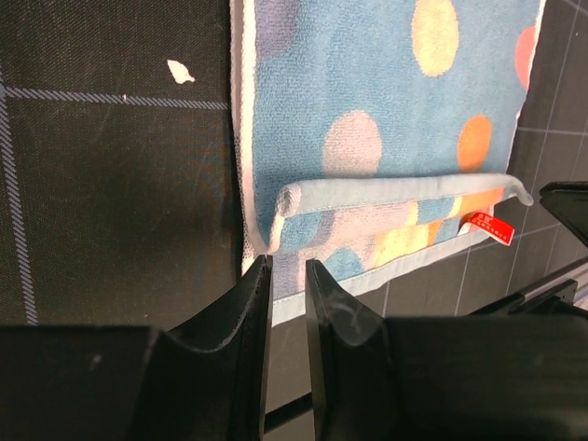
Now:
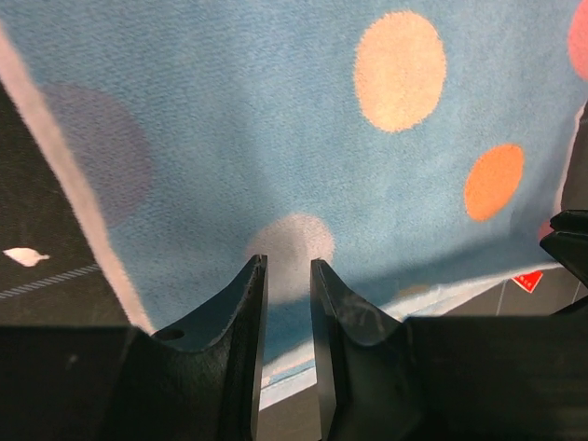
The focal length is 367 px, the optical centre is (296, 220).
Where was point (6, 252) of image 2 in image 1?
[168, 61]
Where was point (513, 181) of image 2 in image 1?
[484, 150]
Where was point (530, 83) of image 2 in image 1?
[497, 76]
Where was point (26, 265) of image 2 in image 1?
[177, 81]
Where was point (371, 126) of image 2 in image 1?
[416, 63]
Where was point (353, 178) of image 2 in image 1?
[402, 98]
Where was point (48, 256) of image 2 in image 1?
[194, 80]
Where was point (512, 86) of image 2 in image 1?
[488, 73]
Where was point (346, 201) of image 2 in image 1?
[394, 117]
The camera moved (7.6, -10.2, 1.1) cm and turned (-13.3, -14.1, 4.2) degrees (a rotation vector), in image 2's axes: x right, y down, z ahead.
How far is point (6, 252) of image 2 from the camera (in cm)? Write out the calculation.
In image 1: (168, 61)
Lens distortion: small
With the camera's turn undone = (168, 61) rotated by (13.3, 14.1, -4.2) degrees = (238, -32)
Shift in y = -32 - 252 = -284 px
Pixels from centre = -32 - 220 = -252 px
Depth = (focal length * move down - pixels from centre * move ahead) / shift = (367 * (-10.2) - (-252) * 1.1) / (-284) = (-3743.4 - (-277.2)) / (-284) = -3466.2 / (-284) = 12.2 cm
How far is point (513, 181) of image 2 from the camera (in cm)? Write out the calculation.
In image 1: (484, 150)
Lens distortion: small
With the camera's turn undone = (484, 150) rotated by (13.3, 14.1, -4.2) degrees = (632, 9)
Shift in y = 9 - 181 = -172 px
Pixels from centre = 9 - 220 = -211 px
Depth = (focal length * move down - pixels from centre * move ahead) / shift = (367 * (-10.2) - (-211) * 1.1) / (-172) = (-3743.4 - (-232.1)) / (-172) = -3511.3 / (-172) = 20.4 cm
